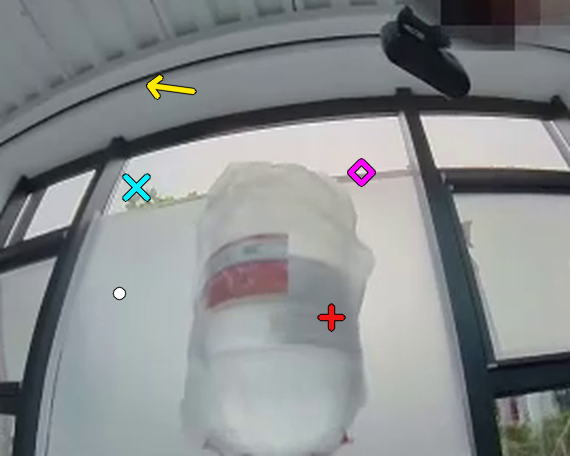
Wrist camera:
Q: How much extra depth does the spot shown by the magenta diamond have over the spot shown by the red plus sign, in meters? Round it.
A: About 1.0 metres further away.
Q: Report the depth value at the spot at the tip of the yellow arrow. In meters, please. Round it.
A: Its depth is about 1.8 metres.
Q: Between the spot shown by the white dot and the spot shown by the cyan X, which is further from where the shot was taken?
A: The spot shown by the cyan X, I'd say.
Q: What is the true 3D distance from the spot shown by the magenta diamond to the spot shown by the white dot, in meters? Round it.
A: Best guess: 1.2 metres.
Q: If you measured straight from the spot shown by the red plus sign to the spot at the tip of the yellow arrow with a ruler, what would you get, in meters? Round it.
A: 1.8 metres
